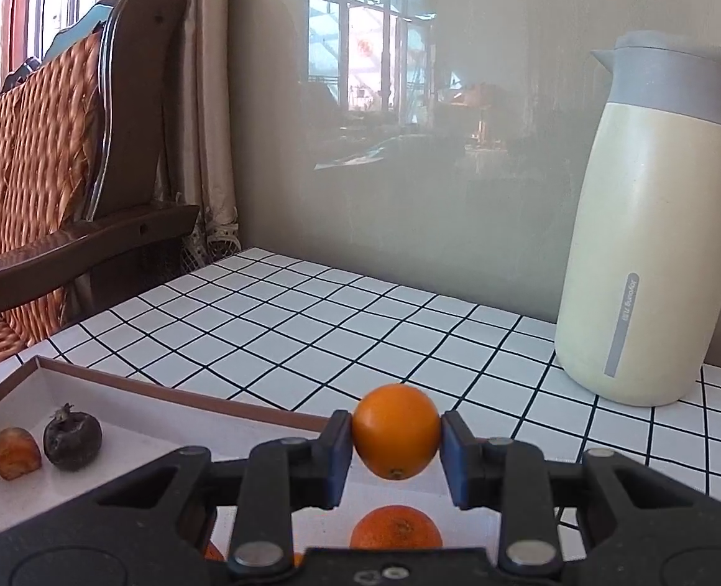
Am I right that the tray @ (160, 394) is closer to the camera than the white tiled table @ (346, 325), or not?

Yes

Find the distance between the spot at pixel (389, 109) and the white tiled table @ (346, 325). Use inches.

Just about 10.1 in.

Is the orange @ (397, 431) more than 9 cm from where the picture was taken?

Yes

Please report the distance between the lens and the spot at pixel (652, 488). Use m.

Roughly 0.067 m from the viewpoint.

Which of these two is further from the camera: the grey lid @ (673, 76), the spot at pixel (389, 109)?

The spot at pixel (389, 109), it's more distant.

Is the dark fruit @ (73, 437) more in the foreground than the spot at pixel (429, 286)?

Yes

